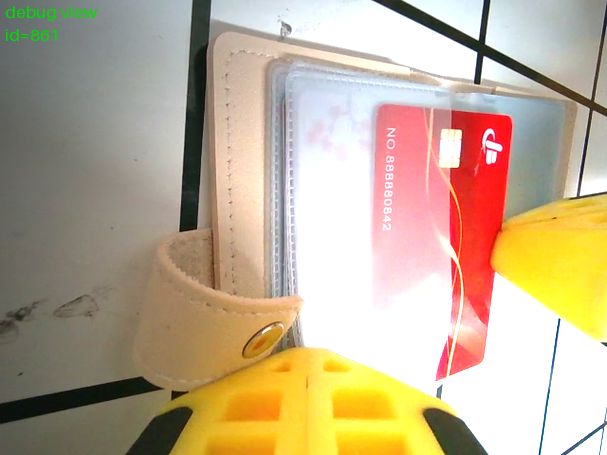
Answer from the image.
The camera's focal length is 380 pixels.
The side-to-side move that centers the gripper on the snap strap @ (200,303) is 19 mm to the left.
